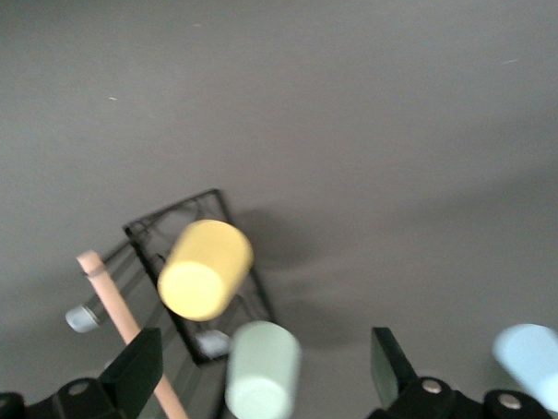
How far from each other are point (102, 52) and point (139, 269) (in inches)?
10.48

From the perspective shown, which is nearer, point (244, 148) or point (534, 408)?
point (534, 408)

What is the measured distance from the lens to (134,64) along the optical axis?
1.322ft

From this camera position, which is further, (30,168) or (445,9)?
(30,168)

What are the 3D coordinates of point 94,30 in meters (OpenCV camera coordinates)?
(-0.204, -0.197, 0.395)

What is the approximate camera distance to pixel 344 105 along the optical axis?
0.402 meters

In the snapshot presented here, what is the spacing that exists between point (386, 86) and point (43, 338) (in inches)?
22.71

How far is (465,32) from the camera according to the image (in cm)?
37.3

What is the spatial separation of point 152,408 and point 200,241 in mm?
222

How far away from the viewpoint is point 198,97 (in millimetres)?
409

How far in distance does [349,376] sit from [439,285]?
18.3 centimetres

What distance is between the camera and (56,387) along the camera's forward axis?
1.769 feet

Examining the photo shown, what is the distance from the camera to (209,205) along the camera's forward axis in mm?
445

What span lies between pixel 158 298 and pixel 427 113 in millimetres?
413

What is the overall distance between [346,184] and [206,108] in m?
0.186

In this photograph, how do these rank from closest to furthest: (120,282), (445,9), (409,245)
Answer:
(445,9)
(409,245)
(120,282)

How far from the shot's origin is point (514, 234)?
433 millimetres

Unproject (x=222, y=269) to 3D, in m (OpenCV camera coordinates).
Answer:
(-0.050, 0.053, 0.319)

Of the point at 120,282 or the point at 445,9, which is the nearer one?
the point at 445,9

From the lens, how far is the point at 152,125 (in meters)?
0.421

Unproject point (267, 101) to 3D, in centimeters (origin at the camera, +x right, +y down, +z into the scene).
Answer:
(-1.2, -12.3, 40.6)

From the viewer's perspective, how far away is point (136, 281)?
1.576ft

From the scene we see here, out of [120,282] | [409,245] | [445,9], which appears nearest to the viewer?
[445,9]
